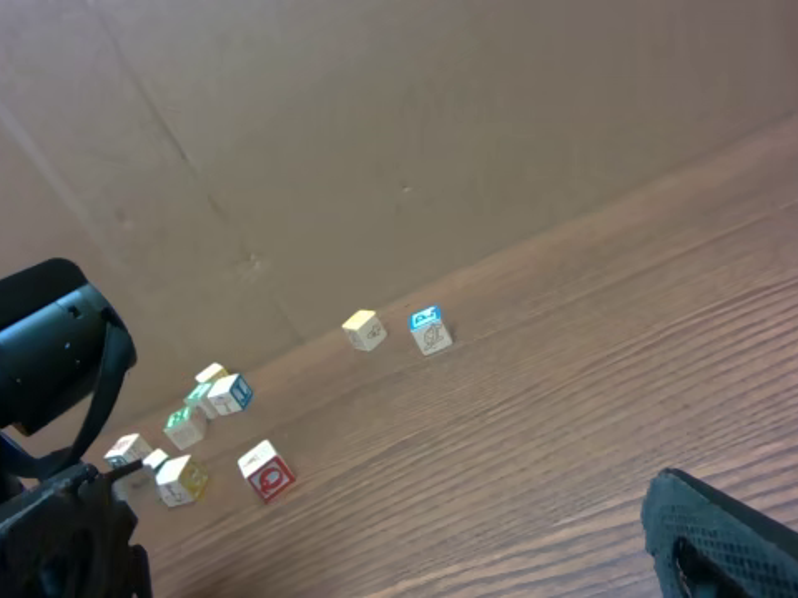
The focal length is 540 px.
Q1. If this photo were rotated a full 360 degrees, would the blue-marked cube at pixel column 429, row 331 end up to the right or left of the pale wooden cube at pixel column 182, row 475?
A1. right

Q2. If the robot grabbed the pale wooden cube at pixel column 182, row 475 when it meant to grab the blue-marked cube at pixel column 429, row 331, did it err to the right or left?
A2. left

